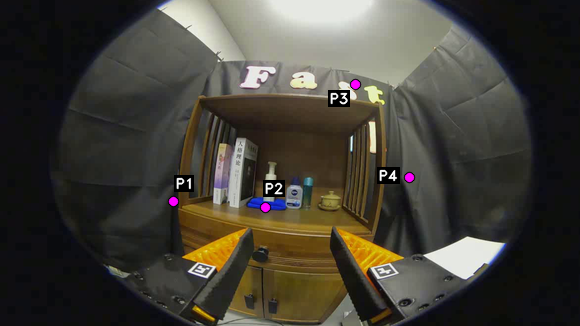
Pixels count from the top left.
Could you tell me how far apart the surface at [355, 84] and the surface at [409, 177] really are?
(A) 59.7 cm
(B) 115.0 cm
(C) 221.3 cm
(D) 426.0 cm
B
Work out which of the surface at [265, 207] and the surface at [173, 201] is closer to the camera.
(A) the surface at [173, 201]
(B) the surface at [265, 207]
B
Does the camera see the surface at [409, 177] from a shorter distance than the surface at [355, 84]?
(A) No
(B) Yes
B
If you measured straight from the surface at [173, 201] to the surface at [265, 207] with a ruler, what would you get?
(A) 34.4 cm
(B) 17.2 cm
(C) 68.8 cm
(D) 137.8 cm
C
